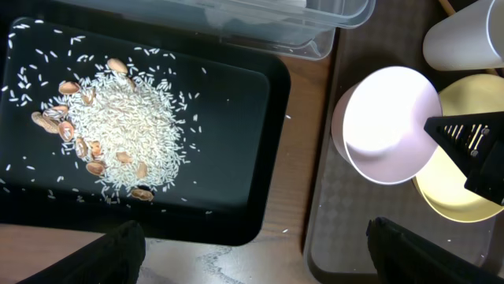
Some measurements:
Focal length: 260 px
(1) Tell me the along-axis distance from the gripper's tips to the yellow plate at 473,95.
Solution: 25 cm
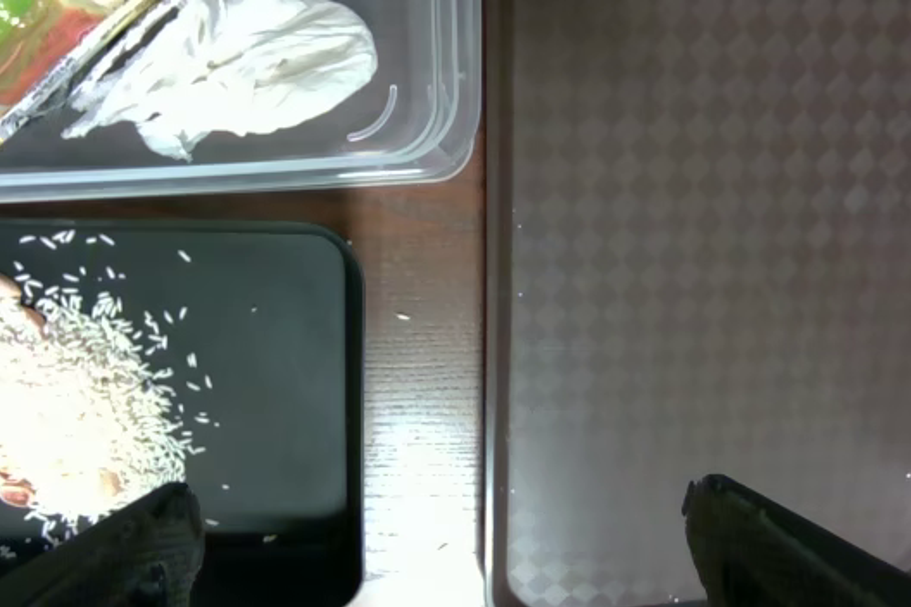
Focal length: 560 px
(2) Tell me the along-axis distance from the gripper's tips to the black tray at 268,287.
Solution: 17 cm
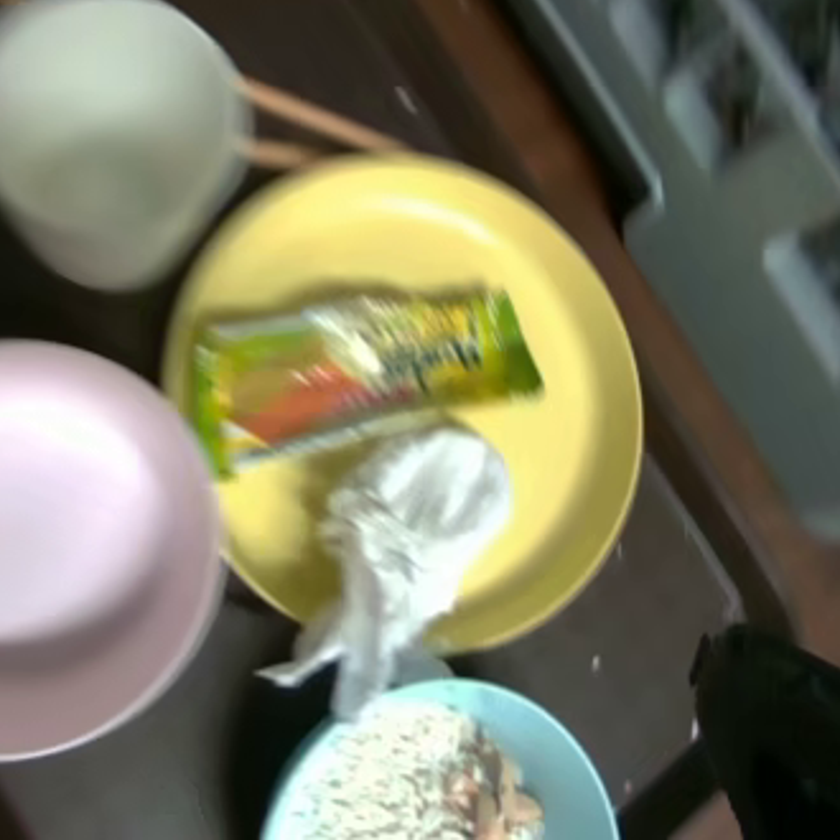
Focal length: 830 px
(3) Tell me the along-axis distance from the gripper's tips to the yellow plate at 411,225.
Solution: 26 cm
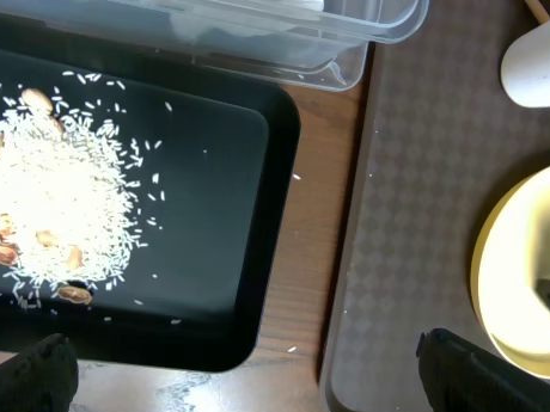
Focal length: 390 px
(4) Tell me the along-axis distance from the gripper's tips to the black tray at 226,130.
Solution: 20 cm
